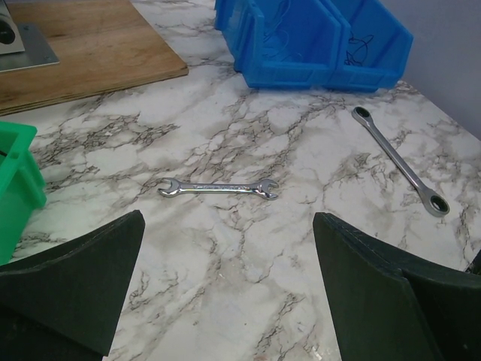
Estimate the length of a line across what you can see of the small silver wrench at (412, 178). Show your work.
Actual size ≈ 22.6 cm
Edge pixels: (353, 110), (444, 215)
Size in pixels = √((444 − 353)² + (215 − 110)²) = 139 px
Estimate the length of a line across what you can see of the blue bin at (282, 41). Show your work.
Actual size ≈ 19.7 cm
Edge pixels: (227, 44), (338, 44)
Size in pixels = 338 − 227 = 111 px
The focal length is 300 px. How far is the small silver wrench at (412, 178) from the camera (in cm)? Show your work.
Depth = focal length × actual size ÷ size in pixels = 300 × 22.6 ÷ 139 = 48.8 cm
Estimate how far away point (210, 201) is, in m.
0.350
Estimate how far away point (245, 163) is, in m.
0.399
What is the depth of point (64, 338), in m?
0.085
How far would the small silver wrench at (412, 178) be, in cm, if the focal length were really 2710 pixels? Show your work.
Depth = focal length × actual size ÷ size in pixels = 2710 × 22.6 ÷ 139 = 440.6 cm
